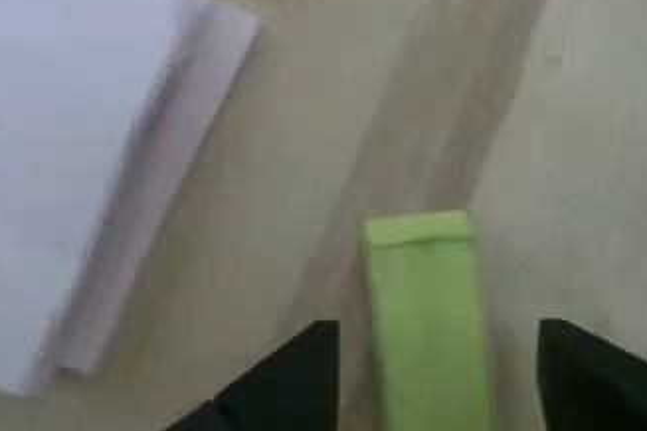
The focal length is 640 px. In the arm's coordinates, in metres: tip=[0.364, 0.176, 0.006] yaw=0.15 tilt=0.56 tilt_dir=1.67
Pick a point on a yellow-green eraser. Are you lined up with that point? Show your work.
Yellow-green eraser: at (430, 348)
Spot straight below the gripper: (429, 346)
Offset right in the image ~ 0.000 m
Offset up in the image ~ -0.001 m
Image right, in the arm's axes = (cos(yaw), sin(yaw)) = (cos(0.15), sin(0.15)) = (0.989, 0.149)
Image up, in the arm's axes = (-sin(yaw), cos(yaw)) = (-0.149, 0.989)
Move = offset right * image right + offset up * image up = 0.000 * (0.989, 0.149) + (-0.001) * (-0.149, 0.989) = (0.000, -0.001) m
Target = tip + move = (0.364, 0.176) + (0.000, -0.001) = (0.364, 0.175) m
Length of the move = sqrt(0.000**2 + (-0.001)**2) = 0.001 m
Lined up (within 0.02 m)? 0.001 < 0.02, so yes
